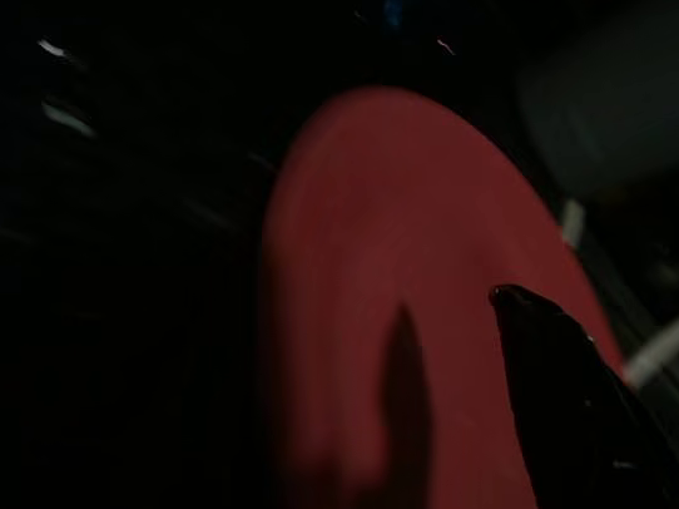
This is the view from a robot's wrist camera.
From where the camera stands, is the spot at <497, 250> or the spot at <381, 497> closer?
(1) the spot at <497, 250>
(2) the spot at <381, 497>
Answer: (2) the spot at <381, 497>
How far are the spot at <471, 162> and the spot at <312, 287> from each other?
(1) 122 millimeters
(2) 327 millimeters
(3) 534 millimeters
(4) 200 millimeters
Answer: (1) 122 millimeters
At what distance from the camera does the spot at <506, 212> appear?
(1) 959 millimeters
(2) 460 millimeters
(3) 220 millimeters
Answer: (3) 220 millimeters
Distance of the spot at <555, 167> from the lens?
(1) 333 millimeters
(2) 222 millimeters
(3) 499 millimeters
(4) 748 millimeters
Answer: (1) 333 millimeters
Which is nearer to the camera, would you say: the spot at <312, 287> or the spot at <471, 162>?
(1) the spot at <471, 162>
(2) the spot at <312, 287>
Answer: (2) the spot at <312, 287>
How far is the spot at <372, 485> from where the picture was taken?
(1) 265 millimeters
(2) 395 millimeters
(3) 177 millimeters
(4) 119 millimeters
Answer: (4) 119 millimeters
